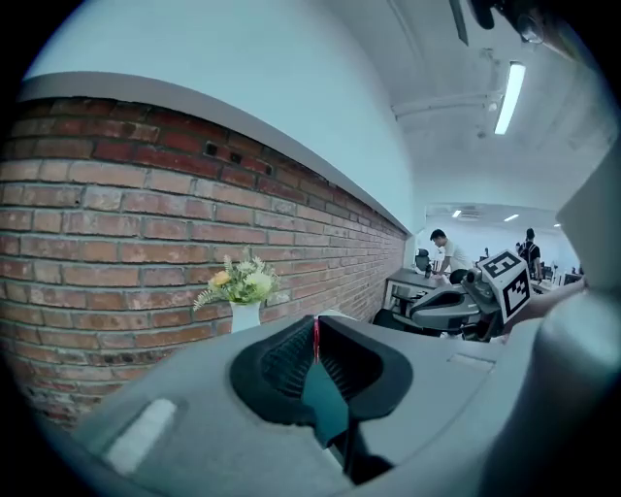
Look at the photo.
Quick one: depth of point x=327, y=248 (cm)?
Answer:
75 cm
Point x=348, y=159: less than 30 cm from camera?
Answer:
nope
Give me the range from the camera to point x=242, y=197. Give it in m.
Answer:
0.41 m
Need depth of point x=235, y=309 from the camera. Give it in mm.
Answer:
313 mm
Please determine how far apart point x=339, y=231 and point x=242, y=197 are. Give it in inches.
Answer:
22 in
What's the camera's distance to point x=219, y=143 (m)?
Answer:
0.33 m
